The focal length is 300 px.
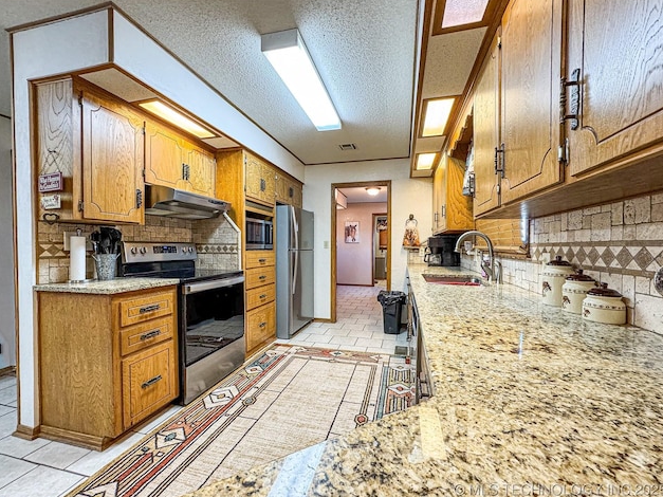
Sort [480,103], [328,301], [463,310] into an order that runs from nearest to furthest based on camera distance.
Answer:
[463,310] → [480,103] → [328,301]

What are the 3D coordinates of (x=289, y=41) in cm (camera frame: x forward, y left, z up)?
(175, 25, 121)

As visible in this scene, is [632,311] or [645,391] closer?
[645,391]

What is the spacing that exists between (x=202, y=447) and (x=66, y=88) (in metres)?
2.18

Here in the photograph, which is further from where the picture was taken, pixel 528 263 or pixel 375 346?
pixel 375 346

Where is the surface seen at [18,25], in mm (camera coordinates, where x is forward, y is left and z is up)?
(1705, 1783, 1267)

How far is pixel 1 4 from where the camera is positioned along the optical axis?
154 cm

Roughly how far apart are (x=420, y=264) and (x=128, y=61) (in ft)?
11.5

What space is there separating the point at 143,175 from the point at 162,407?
1613mm

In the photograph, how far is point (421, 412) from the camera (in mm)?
501

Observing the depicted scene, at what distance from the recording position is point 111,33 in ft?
5.16

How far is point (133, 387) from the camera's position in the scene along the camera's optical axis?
1737mm

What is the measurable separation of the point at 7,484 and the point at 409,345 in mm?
2733

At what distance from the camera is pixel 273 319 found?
3.56 meters

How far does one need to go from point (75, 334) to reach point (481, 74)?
268cm

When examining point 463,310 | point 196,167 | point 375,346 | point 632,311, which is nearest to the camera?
point 632,311

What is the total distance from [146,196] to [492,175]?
2280 millimetres

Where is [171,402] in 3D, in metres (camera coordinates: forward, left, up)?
(2.08, 1.12, -1.08)

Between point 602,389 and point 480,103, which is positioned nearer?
point 602,389

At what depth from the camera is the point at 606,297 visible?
100cm

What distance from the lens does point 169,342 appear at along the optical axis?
6.61 ft

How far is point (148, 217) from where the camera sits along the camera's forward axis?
2.51 metres

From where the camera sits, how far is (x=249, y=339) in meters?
3.02
